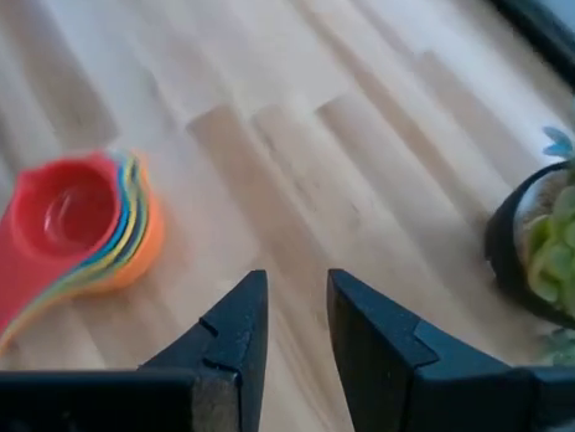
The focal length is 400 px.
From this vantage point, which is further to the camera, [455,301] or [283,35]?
[283,35]

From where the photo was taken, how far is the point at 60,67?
1.033 feet

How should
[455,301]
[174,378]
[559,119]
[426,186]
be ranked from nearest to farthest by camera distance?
[174,378], [455,301], [426,186], [559,119]

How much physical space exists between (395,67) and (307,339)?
22.6 cm

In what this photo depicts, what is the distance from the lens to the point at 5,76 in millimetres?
310

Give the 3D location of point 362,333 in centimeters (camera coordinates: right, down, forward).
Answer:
(1.4, 2.3, 7.8)

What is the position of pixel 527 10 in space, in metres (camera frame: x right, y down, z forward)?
(0.197, -0.169, 0.341)

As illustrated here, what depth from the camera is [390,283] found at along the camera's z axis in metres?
0.286

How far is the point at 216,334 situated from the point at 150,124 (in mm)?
273

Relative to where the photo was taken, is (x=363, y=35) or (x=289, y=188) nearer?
(x=289, y=188)

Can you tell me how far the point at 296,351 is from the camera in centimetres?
26.9

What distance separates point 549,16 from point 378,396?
0.386 m

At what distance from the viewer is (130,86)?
314 millimetres

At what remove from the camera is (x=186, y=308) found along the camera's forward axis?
0.892 feet

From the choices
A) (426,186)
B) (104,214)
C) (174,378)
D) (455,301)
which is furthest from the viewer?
(426,186)

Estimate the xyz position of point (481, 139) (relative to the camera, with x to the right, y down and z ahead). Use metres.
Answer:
(0.150, -0.059, 0.320)

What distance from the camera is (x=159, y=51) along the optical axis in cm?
32.4

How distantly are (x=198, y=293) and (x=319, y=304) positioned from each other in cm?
8.4

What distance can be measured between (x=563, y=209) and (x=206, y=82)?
257 mm

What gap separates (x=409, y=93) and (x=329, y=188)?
0.346 feet

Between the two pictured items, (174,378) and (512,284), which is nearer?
(174,378)

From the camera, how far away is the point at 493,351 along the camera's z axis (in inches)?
10.95

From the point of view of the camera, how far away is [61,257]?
0.211 metres
